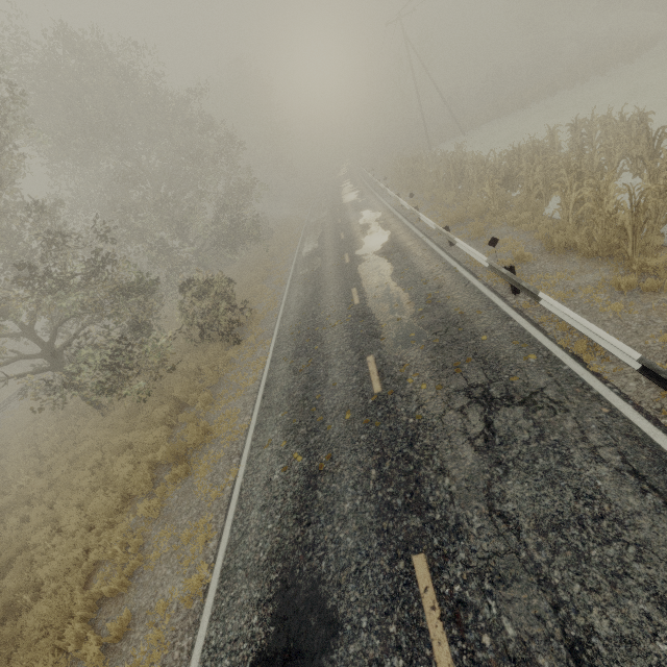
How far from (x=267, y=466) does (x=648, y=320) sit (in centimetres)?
826

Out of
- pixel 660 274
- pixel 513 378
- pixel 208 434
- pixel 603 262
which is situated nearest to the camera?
pixel 513 378

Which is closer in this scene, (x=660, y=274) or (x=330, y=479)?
(x=330, y=479)

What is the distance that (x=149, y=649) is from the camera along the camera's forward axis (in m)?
5.51

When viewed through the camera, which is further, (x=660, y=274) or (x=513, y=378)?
(x=660, y=274)

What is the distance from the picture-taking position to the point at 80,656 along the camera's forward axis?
18.9ft

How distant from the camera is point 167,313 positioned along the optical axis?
2759cm

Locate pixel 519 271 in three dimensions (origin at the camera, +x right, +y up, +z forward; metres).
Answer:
(5.42, 1.81, 9.72)

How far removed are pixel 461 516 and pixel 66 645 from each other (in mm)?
7454

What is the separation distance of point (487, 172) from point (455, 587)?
1776 centimetres

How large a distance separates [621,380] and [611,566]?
3148 millimetres

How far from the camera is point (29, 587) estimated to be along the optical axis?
7.98m

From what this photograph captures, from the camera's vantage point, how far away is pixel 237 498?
282 inches

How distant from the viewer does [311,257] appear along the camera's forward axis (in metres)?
20.8

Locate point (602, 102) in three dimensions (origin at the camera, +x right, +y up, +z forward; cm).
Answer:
(1863, 1596, 2306)

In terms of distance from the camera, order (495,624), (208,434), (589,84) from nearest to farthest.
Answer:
(495,624) → (208,434) → (589,84)

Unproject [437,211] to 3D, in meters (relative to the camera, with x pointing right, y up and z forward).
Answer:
(5.55, 6.55, 17.84)

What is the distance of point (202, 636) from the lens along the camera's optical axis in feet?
16.9

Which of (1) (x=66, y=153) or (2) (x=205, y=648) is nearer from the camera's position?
(2) (x=205, y=648)

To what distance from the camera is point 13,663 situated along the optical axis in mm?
6523

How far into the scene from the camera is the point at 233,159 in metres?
23.4

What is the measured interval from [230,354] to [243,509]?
7.52 meters
